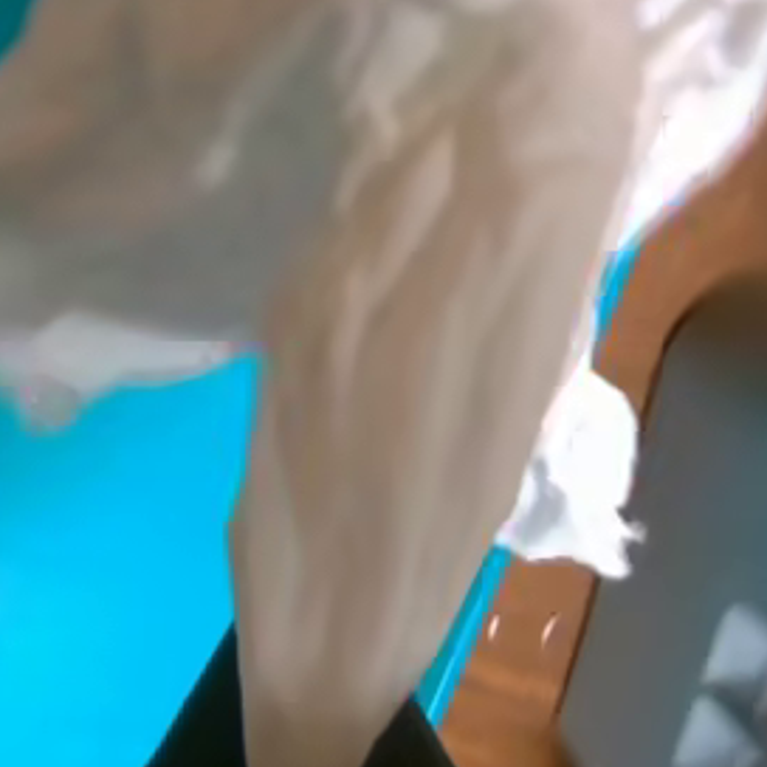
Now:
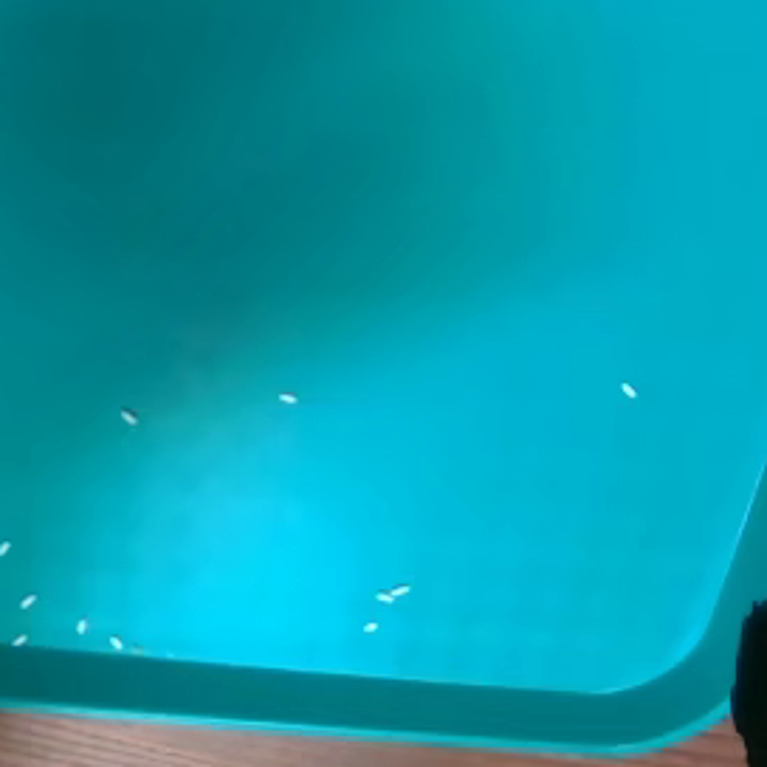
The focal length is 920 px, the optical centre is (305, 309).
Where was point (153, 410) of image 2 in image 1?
out of view
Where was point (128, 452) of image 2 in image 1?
out of view
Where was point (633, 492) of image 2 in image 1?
out of view
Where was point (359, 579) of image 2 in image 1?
out of view
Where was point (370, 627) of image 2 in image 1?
out of view
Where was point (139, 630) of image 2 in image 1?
out of view
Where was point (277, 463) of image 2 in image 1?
out of view
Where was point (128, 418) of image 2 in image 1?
out of view
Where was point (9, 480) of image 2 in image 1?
out of view
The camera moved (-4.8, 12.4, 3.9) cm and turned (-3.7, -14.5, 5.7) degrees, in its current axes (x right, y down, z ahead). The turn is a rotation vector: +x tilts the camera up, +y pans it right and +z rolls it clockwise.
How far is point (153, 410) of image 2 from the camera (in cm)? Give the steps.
Same point in image 1: out of view, so can't triangulate
Depth by eye ≈ 27.8 cm
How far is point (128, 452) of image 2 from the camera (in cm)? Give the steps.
Same point in image 1: out of view, so can't triangulate
Depth by eye ≈ 28.4 cm
